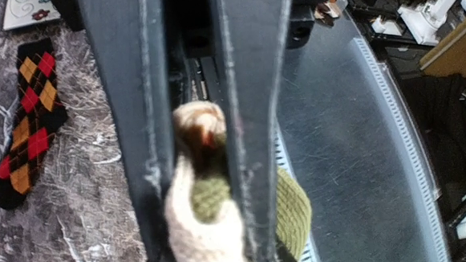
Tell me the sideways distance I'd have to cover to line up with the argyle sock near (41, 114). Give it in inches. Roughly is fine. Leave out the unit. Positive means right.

-11

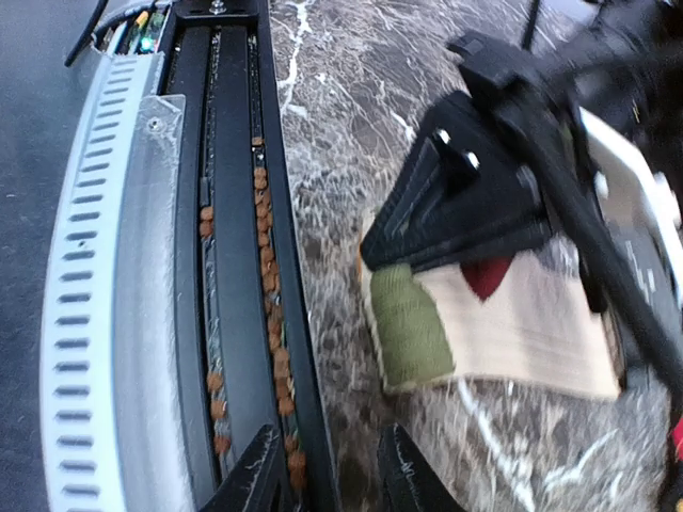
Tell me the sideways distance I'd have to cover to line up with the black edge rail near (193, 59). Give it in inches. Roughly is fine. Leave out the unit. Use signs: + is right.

-4

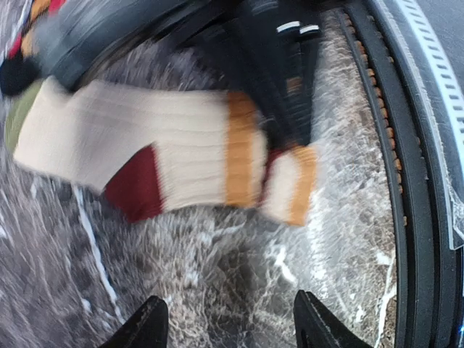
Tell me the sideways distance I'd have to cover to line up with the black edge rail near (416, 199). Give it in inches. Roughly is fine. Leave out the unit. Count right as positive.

5

